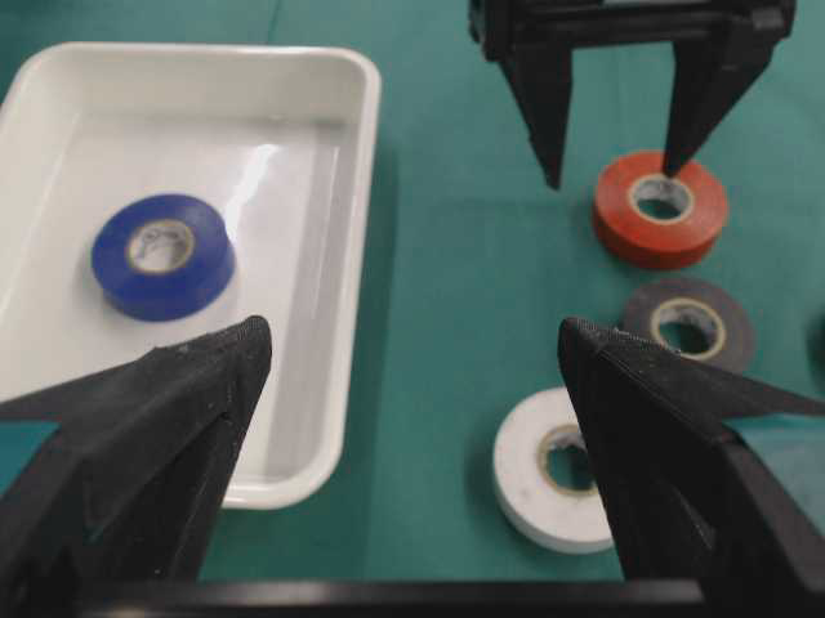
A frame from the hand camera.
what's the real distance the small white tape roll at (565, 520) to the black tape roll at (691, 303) 5.6in
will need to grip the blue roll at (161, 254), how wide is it 2.9in
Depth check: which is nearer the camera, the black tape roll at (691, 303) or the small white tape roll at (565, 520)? The small white tape roll
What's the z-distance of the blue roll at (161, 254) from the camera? 18.4in
